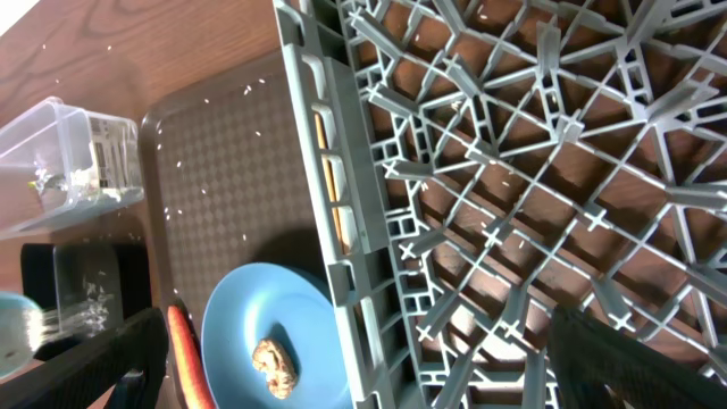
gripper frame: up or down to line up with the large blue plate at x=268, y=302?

down

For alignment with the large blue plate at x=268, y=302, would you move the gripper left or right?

left

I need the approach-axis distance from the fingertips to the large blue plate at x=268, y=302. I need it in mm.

approx. 244 mm

